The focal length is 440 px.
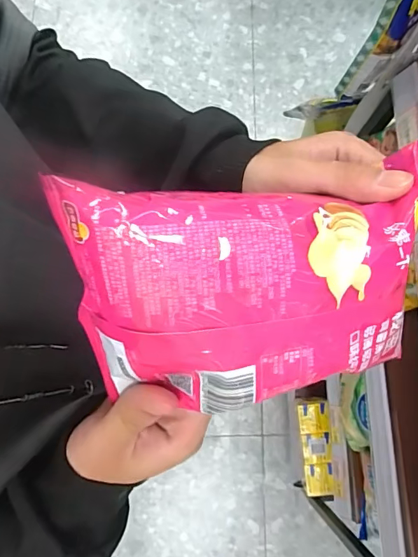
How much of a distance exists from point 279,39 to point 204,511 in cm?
154.1

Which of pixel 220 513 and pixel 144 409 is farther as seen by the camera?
pixel 220 513

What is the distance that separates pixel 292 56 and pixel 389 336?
60.77 inches

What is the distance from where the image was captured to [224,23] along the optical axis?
5.073 ft

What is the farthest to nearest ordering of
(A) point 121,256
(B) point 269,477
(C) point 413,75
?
1. (B) point 269,477
2. (C) point 413,75
3. (A) point 121,256

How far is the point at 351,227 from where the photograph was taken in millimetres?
197

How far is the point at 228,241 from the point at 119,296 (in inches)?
2.02

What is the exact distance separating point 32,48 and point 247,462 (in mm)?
1211

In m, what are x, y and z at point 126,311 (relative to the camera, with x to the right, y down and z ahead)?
(-0.035, 0.013, 0.194)

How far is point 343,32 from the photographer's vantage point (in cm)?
152.9

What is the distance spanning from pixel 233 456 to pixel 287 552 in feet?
0.907

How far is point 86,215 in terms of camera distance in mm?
179

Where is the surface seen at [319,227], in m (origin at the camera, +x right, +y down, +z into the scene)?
(0.050, -0.023, 0.196)

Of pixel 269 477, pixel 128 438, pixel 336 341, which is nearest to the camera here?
pixel 336 341

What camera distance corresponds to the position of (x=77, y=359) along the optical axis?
1.057ft

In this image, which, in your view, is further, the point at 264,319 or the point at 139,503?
the point at 139,503

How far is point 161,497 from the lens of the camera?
1285mm

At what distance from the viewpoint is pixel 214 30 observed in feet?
5.106

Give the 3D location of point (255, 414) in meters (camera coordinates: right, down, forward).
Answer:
(0.134, 0.381, 1.289)

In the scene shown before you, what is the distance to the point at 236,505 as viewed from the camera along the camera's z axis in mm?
1275

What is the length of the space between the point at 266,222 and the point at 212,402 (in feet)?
0.295

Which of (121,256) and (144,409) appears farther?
(144,409)

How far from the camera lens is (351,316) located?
0.673 feet
